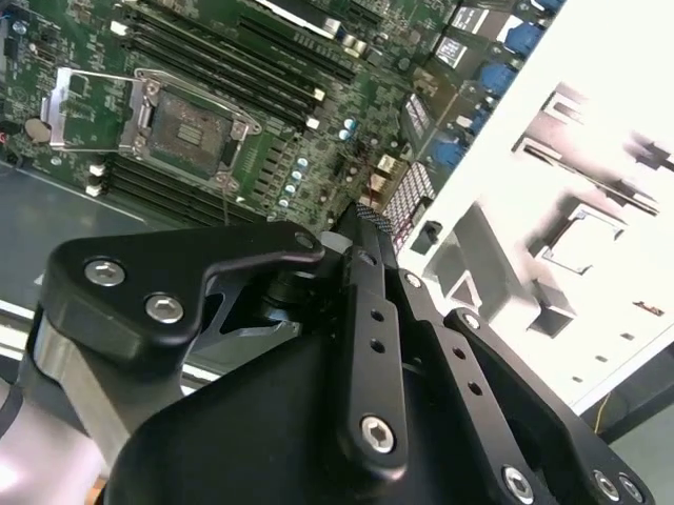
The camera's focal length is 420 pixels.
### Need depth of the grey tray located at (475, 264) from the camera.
approx. 12.7 inches

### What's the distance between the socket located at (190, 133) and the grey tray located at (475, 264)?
approx. 9.9 inches

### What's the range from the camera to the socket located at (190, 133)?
approx. 13.3 inches

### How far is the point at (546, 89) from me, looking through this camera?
approx. 6.7 inches

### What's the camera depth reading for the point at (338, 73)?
approx. 12.1 inches

